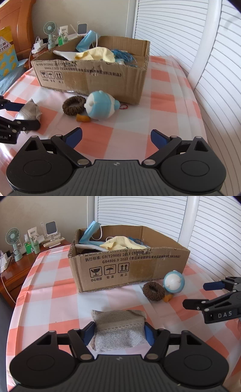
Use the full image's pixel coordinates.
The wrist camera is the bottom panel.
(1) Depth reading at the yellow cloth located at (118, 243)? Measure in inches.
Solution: It's 10.9 in away.
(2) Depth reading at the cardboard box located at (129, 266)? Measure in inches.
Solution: Approximately 7.4 in.
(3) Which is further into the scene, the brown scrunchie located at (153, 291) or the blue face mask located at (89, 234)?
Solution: The blue face mask is the more distant one.
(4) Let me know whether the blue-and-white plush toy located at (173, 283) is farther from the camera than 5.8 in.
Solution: yes
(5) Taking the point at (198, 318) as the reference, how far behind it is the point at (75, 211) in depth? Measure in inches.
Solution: I'd say 18.7 in.
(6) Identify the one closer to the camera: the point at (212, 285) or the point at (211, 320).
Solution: the point at (211, 320)
